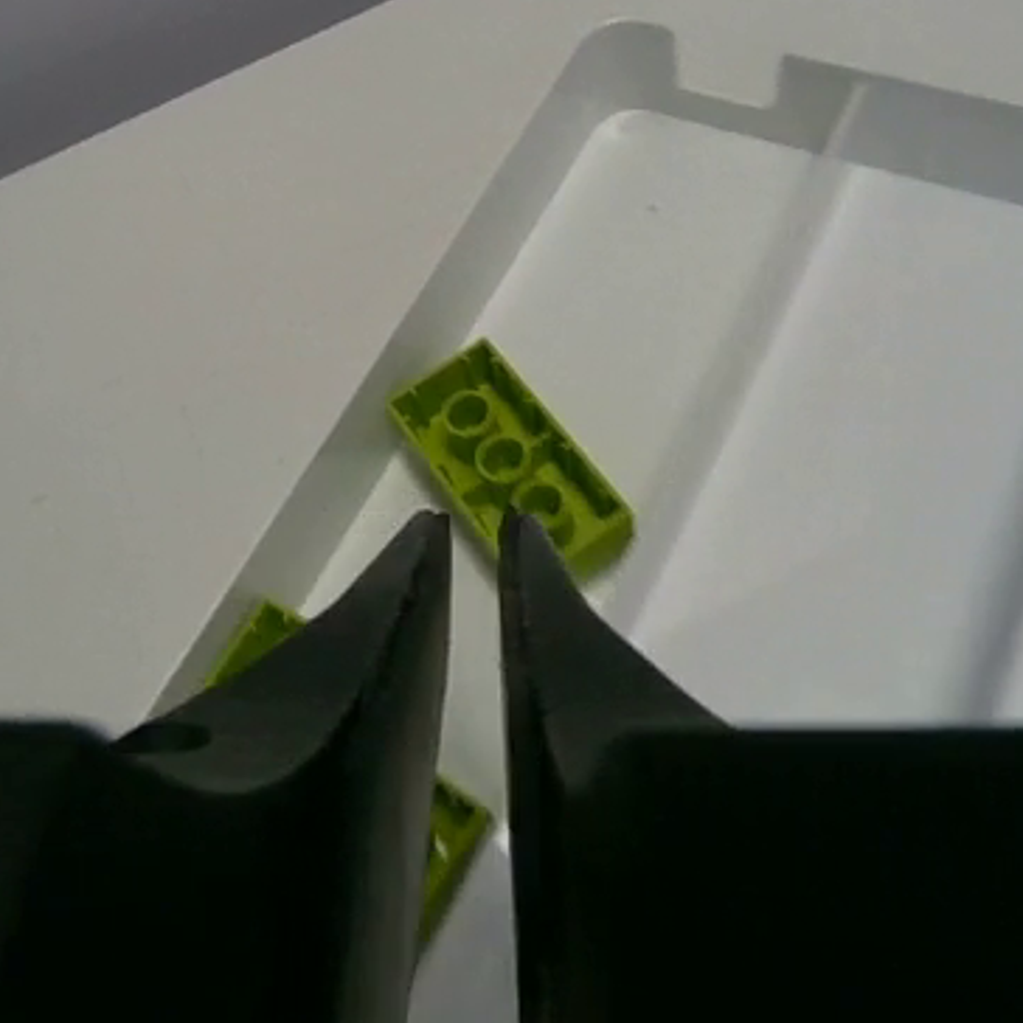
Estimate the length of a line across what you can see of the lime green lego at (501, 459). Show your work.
Actual span: about 6.7 cm
Opposite edges: (430, 374), (597, 572)
Apparent span = sqrt((597 - 430)^2 + (572 - 374)^2) = 259 px
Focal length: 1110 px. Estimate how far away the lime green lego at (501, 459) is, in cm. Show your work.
Distance = focal length * actual span / apparent span = 1110 * 6.7 / 259 = 28.7 cm
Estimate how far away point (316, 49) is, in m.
0.398
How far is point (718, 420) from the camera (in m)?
0.291
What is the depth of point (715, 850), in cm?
3.2
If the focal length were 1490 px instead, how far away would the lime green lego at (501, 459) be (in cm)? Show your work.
Distance = focal length * actual span / apparent span = 1490 * 6.7 / 259 = 38.5 cm
